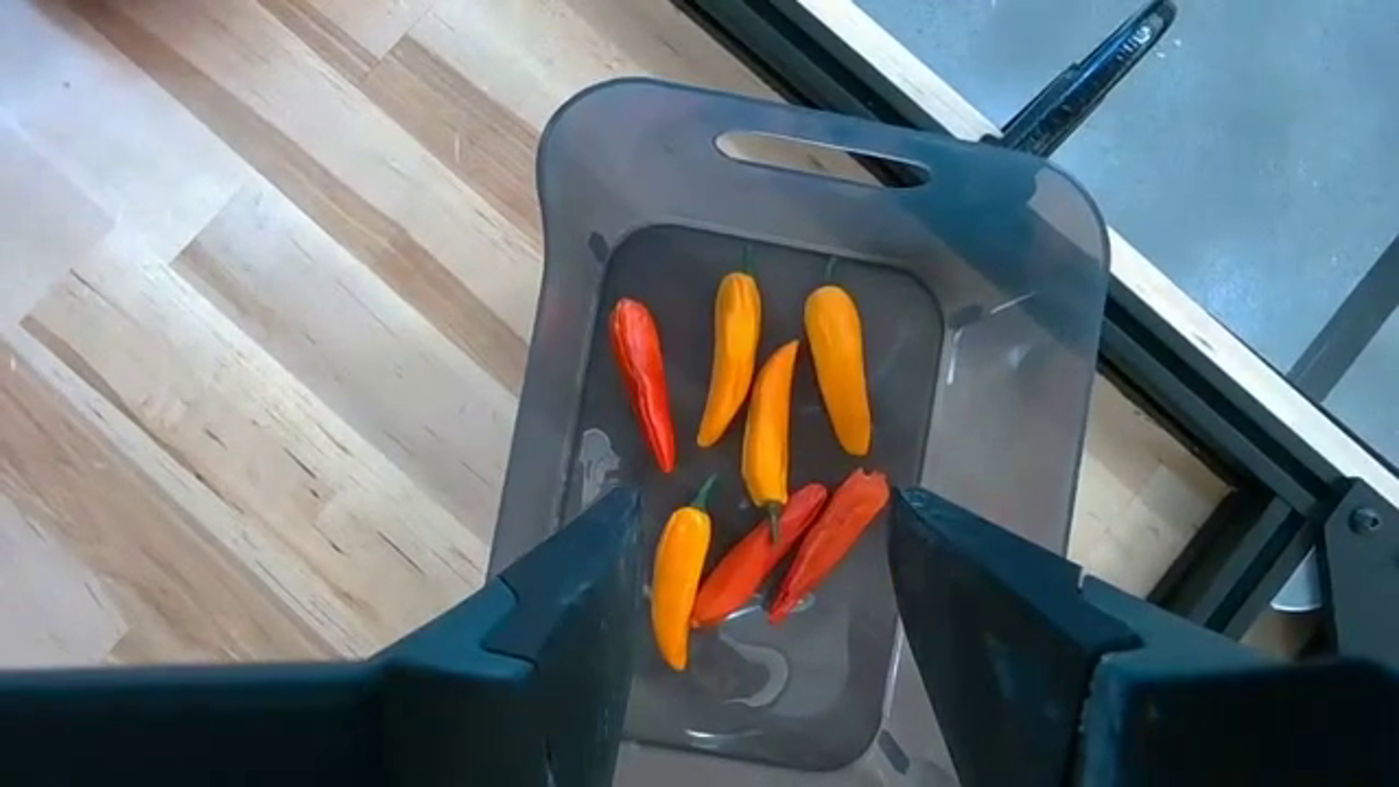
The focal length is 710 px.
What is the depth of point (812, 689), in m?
0.239
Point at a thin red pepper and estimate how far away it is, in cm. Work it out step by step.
Pixel: (635, 326)
Endpoints: (627, 297), (661, 469)
Span in pixels = √((661 - 627)² + (469 - 297)²) = 175 px
Physical span ≈ 5.8 cm
Distance from the camera = focal length × physical span / span in pixels = 710 × 5.8 / 175 = 23.5 cm
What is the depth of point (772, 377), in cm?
23.4
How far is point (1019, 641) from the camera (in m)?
0.070
